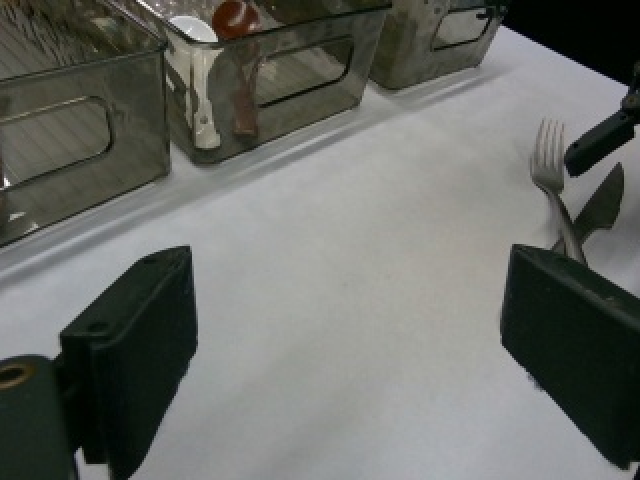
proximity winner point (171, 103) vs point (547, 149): point (171, 103)
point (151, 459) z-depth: 6.1 inches
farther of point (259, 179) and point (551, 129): point (551, 129)
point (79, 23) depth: 10.2 inches
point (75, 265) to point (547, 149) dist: 13.4 inches
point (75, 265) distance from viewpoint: 7.9 inches
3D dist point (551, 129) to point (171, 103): 12.3 inches
